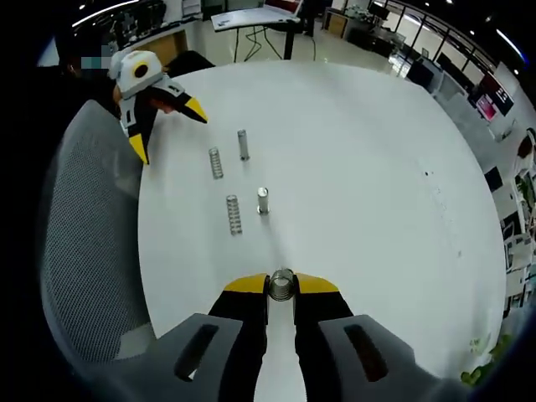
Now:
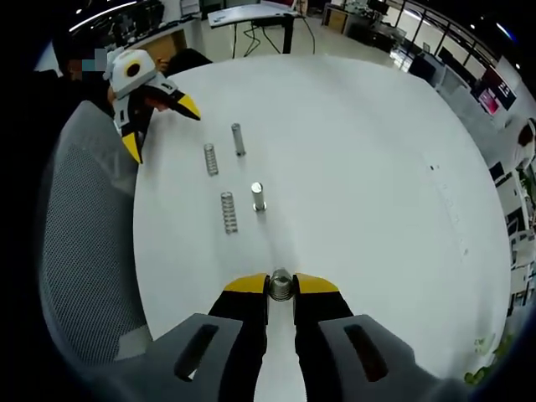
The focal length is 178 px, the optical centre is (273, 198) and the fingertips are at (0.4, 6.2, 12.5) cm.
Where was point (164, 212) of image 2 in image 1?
[169, 213]
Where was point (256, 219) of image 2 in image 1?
[260, 221]
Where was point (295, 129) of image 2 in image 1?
[296, 135]
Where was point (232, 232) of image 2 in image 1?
[237, 233]
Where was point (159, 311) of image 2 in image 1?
[162, 310]
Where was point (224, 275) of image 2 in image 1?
[228, 275]
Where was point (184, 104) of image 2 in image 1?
[191, 107]
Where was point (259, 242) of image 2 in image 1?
[262, 243]
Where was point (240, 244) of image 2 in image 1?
[244, 245]
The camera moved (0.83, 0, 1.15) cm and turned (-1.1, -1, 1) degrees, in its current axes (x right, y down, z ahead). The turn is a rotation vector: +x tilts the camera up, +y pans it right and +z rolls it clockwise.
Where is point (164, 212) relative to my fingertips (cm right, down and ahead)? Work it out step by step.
Match in image 1: (169, 213)
Lens distortion: too large to triangulate
Depth ≈ 22.3 cm
Right of the camera ≈ -15.9 cm
Down from the camera ≈ 2.0 cm
Offset = (right, down, depth) - fingertips = (-15.9, 2.0, 22.3) - (0.4, 6.2, 12.5) = (-16.3, -4.2, 9.8) cm
Between the fingers? no
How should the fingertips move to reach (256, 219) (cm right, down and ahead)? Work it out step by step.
Match in image 1: (260, 221)
Lens distortion: small
Without the rotation = (260, 221) rotated by (1.1, 1, -1) degrees = (264, 218)
Shift in x = 264 - 256 = 8 px, too small to triangulate
Depth ≈ 22.3 cm
Right of the camera = (x - centre x) · depth / focal length = (256 - 273) · 22.3 / 178 = -2.1 cm
Down from the camera = (y - centre y) · depth / focal length = (219 - 198) · 22.3 / 178 = 2.6 cm
Offset = (right, down, depth) - fingertips = (-2.1, 2.6, 22.3) - (0.4, 6.2, 12.5) = (-2.5, -3.6, 9.8) cm
Between the fingers? no
